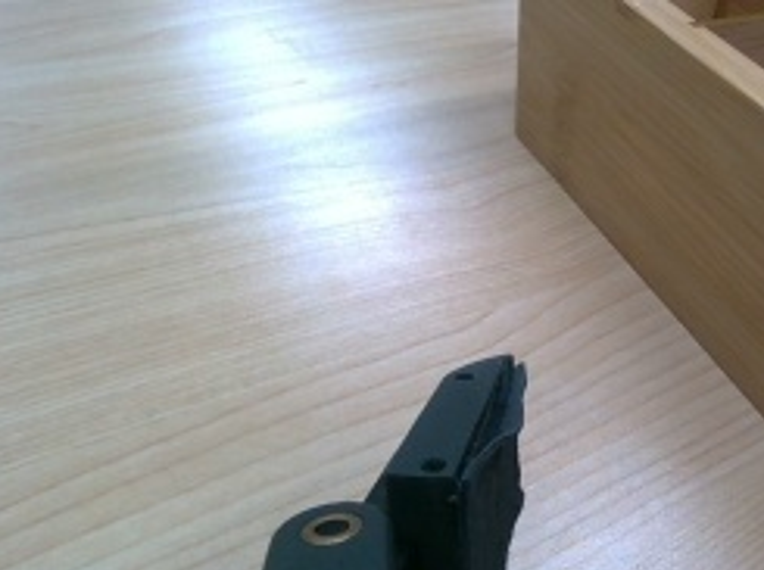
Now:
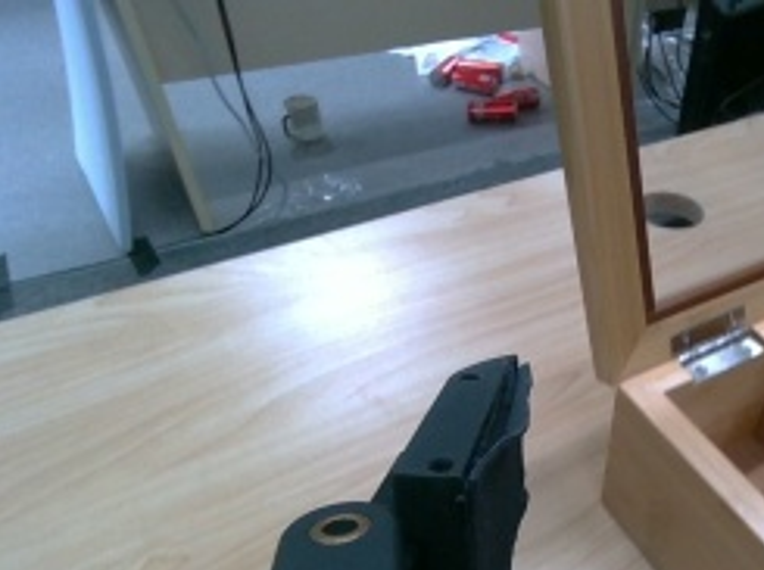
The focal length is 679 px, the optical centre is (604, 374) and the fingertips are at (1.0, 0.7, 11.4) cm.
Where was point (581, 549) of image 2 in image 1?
[482, 163]
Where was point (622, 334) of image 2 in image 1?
out of view
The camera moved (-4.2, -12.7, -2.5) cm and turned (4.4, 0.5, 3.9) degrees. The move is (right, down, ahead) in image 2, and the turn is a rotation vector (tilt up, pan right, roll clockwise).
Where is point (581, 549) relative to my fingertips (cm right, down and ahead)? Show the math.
Match in image 1: (482, 163)
Lens distortion: small
Without the rotation = (482, 163) rotated by (-4.4, -0.5, -3.9) degrees = (466, 227)
Parallax in y = 227 - 549 = -322 px
Pixels from centre = 227 - 374 = -147 px
Depth = (focal length × move down - pixels from centre × move ahead) / parallax = (679 × (-12.7) - (-147) × (-2.5)) / (-322) = (-8623.3 - 367.5) / (-322) = -8990.8 / (-322) = 27.9 cm
Right of the camera = (x - centre x) × depth / focal length = (581 - 604) × 27.9 / 679 = -0.9 cm
Down from the camera = (y - centre y) × depth / focal length = (549 - 374) × 27.9 / 679 = 7.2 cm
From the fingertips = (right, down, depth) - fingertips = (-0.9, 7.2, 27.9) - (1.0, 0.7, 11.4) = (-1.9, 6.5, 16.5) cm
Would the fingertips close on that exact spot? no
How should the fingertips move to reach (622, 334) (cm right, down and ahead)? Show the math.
Match in image 1: out of view, so can't triangulate
Depth by eye ≈ 24.4 cm
Right of the camera = (x - centre x) × depth / focal length = (622 - 604) × 24.4 / 679 = 0.6 cm
Down from the camera = (y - centre y) × depth / focal length = (334 - 374) × 24.4 / 679 = -1.4 cm
From the fingertips = (right, down, depth) - fingertips = (0.6, -1.4, 24.4) - (1.0, 0.7, 11.4) = (-0.4, -2.1, 13.0) cm
Would the fingertips close on that exact spot? no
